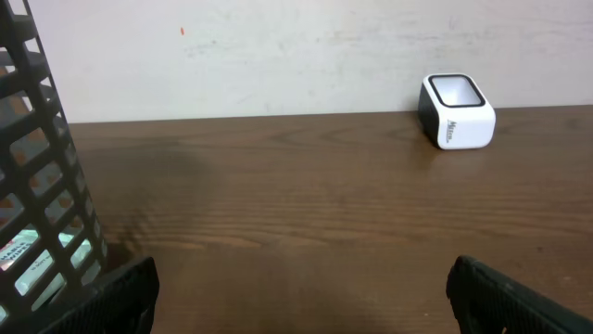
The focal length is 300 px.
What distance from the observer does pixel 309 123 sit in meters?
0.573

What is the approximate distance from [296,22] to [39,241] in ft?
1.575

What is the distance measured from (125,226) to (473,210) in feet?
1.360

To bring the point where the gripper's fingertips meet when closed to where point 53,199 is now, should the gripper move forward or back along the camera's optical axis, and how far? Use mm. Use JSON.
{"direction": "forward", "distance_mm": 98}

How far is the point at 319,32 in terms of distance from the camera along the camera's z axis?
0.534 metres

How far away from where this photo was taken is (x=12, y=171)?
0.164 meters

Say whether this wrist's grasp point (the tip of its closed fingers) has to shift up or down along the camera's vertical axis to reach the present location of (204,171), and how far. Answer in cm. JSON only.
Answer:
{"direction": "up", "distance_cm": 2.8}

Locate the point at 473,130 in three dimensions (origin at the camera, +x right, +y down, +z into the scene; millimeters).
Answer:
(266, -56, 455)

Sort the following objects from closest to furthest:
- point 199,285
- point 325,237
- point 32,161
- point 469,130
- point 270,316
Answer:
point 32,161
point 270,316
point 199,285
point 325,237
point 469,130

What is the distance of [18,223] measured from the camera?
0.552ft

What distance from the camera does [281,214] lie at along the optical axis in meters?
0.364

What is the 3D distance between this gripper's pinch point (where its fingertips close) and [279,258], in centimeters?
22.2

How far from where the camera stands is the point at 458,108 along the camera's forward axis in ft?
1.479

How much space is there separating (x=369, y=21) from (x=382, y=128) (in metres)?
0.187

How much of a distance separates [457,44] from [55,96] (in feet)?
1.947

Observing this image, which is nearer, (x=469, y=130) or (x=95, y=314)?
(x=95, y=314)

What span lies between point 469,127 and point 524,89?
0.245m

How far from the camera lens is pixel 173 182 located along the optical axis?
0.431 m

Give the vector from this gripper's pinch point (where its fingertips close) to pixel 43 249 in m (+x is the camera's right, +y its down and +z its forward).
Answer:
(-0.160, 0.018, 0.092)

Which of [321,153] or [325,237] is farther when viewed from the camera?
[321,153]

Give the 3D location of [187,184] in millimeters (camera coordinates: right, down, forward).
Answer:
(-157, 24, 425)

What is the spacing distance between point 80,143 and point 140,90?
0.146 metres

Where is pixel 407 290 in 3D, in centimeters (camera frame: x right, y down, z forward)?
(9.8, 11.2, 27.1)

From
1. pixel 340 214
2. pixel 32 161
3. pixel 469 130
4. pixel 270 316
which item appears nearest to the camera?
pixel 32 161

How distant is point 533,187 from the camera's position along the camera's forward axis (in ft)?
1.261

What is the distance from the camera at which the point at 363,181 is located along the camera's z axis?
413 mm
